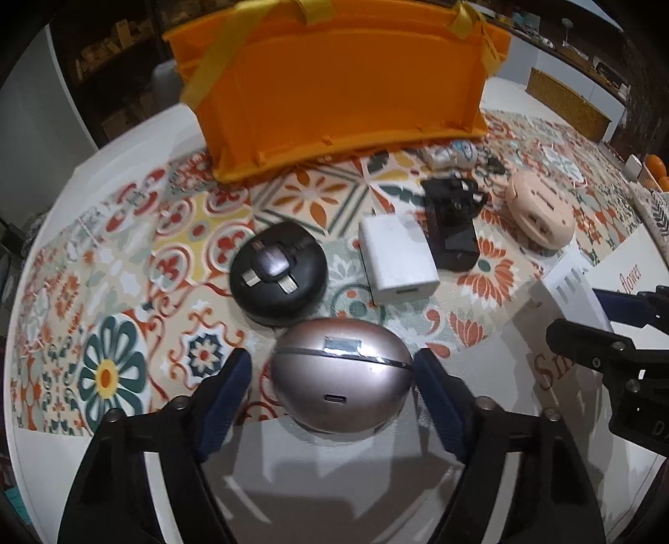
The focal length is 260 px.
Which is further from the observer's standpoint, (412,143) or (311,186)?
(412,143)

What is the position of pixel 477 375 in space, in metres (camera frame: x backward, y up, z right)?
(-0.117, -0.049, 0.079)

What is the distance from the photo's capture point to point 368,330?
10.6 centimetres

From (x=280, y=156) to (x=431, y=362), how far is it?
18.4cm

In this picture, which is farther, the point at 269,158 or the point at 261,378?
the point at 269,158

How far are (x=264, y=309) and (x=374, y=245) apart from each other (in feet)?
0.211

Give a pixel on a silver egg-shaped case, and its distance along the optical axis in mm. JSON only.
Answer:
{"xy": [340, 374], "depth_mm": 95}

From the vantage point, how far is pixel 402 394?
0.097 metres

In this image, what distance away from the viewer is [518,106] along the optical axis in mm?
325

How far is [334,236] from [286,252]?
4.6 cm

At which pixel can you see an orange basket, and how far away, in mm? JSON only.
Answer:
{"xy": [334, 83], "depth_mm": 147}

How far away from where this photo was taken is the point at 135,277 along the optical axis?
16.1cm

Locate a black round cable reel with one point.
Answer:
(278,272)

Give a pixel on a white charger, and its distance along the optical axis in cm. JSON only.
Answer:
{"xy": [397, 257], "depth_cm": 12.8}

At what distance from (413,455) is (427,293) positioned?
0.086m

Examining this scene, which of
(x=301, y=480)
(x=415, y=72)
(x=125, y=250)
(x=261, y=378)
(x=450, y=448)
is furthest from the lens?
(x=125, y=250)

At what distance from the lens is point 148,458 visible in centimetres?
9.8

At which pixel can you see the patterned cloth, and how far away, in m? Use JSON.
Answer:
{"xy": [125, 251], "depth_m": 0.176}

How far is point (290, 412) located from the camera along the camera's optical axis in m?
0.099

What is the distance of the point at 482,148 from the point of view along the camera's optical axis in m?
0.220

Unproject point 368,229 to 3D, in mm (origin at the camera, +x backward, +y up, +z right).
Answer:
(-137, 30, 20)

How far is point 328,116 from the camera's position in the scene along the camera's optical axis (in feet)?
0.574
